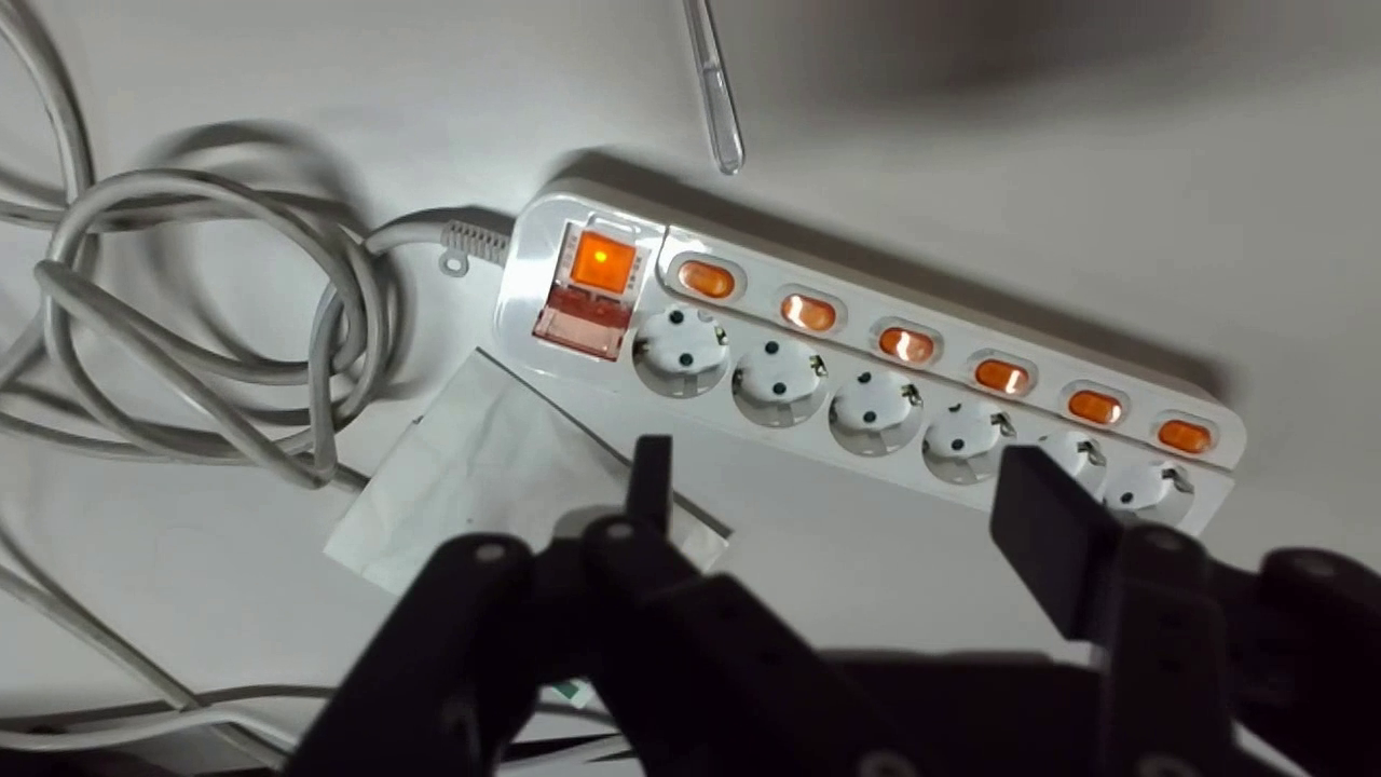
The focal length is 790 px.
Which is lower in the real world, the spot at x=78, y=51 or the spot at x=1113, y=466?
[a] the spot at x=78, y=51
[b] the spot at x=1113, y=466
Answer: [a]
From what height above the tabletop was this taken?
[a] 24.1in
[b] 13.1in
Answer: [b]
